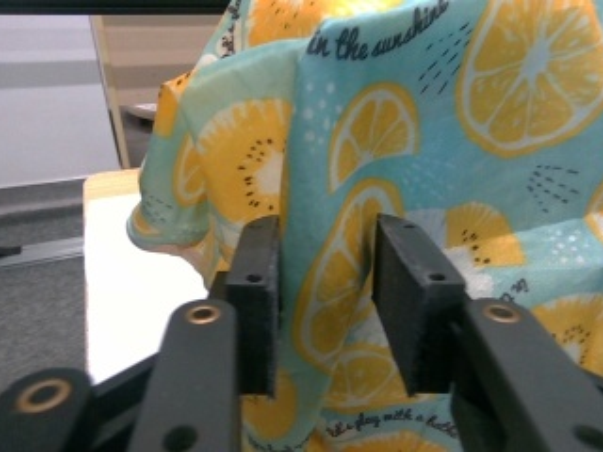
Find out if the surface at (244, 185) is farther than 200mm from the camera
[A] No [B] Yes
[A] No
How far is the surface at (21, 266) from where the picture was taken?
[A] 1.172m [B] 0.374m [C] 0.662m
[A] 1.172m
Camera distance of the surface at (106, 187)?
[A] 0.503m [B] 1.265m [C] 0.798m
[A] 0.503m
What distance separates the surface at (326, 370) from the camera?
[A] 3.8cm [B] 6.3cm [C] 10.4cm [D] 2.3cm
[C] 10.4cm
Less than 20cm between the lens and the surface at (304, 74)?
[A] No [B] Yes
[B] Yes
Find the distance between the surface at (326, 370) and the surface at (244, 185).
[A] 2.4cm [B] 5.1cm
[B] 5.1cm
